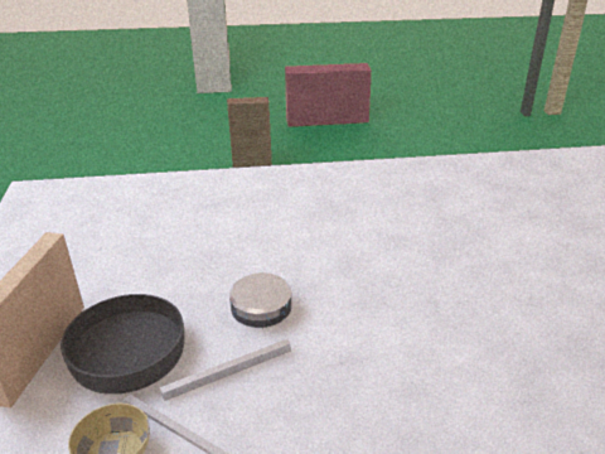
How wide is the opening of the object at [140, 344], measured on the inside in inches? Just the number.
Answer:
5.6
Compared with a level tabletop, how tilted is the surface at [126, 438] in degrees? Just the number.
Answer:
1
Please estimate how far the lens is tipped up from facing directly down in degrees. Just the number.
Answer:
56
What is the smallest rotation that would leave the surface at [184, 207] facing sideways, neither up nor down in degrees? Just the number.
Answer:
90
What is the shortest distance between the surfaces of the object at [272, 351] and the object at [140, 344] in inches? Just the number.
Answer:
0.8
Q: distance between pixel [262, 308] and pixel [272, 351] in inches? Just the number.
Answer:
2.4
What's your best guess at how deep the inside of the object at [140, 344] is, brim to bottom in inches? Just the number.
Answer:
1.1
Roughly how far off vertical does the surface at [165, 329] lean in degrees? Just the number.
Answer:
90
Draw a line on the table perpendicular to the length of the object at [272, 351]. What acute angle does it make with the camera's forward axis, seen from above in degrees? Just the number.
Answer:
28
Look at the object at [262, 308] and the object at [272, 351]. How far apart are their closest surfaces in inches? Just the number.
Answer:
1.6
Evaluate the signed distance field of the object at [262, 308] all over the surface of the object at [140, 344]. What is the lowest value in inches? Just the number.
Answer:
2.6
